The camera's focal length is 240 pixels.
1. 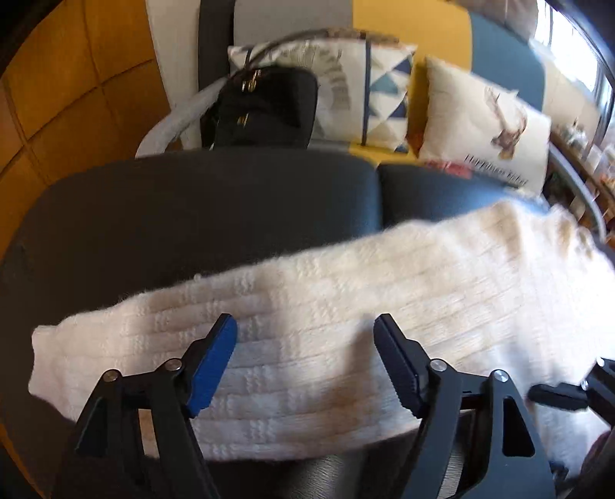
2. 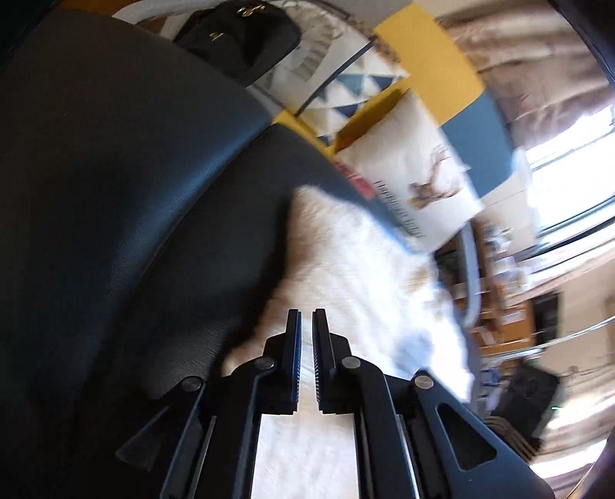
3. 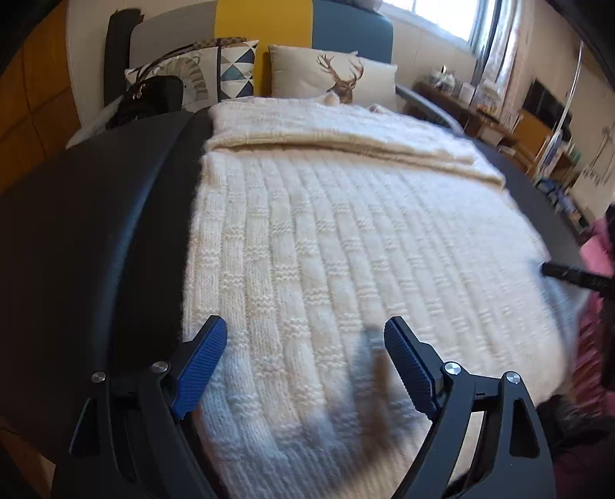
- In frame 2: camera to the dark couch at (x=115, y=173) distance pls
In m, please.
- roughly 0.112 m
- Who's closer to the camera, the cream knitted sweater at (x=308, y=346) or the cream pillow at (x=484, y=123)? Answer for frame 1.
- the cream knitted sweater
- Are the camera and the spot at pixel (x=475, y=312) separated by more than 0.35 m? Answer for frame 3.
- no
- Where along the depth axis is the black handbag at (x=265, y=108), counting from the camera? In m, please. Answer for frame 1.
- roughly 0.439 m
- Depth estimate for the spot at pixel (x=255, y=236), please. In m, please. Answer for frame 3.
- roughly 0.158 m
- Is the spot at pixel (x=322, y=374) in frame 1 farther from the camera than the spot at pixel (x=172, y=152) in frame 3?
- no
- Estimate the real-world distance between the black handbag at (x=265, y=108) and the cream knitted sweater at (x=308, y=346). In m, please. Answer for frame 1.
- roughly 0.498 m
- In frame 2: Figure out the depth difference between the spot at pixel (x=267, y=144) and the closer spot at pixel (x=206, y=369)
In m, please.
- roughly 0.095 m
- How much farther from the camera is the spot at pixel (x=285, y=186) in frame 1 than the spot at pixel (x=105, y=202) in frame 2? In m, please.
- 0.102 m
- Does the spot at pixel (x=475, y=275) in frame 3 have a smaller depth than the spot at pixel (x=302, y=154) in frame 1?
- yes
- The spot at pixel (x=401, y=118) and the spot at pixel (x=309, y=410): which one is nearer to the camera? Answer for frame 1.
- the spot at pixel (x=309, y=410)
